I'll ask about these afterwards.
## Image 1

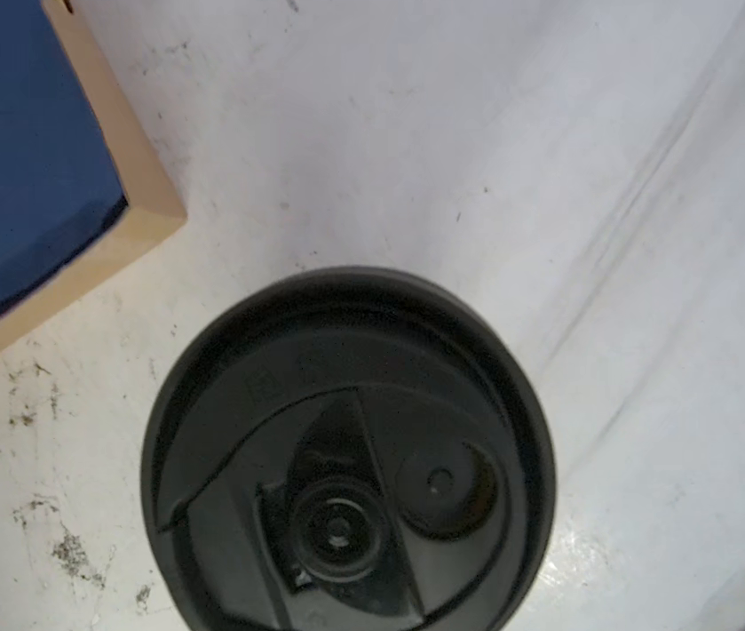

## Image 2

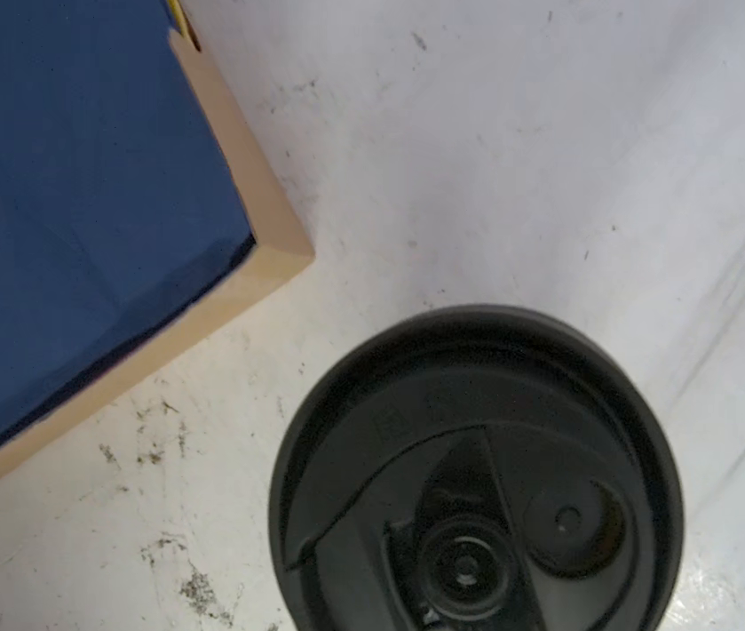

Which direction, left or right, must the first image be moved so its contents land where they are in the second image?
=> right
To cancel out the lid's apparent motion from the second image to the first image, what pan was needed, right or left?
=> left
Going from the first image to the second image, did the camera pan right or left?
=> left
